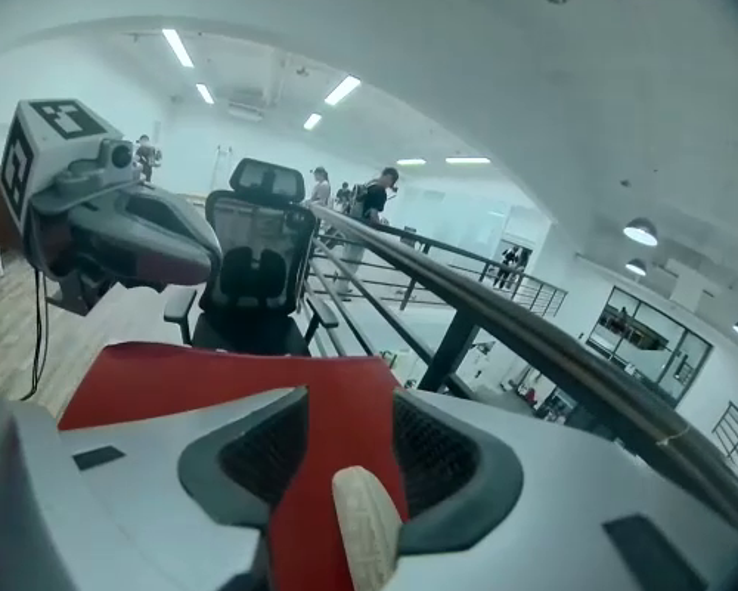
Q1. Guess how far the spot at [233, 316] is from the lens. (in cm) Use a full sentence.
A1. From the lens, the spot at [233, 316] is about 108.2 cm away.

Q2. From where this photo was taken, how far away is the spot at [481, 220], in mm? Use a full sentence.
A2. The estimated depth of the spot at [481, 220] from the camera is 5510 mm.

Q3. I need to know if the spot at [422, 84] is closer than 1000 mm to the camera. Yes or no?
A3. No.

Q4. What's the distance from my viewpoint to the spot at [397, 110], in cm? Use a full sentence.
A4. From the lens, the spot at [397, 110] is about 417.6 cm away.

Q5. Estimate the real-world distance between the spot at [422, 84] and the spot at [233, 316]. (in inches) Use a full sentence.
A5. The distance separating the spot at [422, 84] and the spot at [233, 316] is roughly 97.1 in.

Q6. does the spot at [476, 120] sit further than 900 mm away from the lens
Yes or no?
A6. Yes.

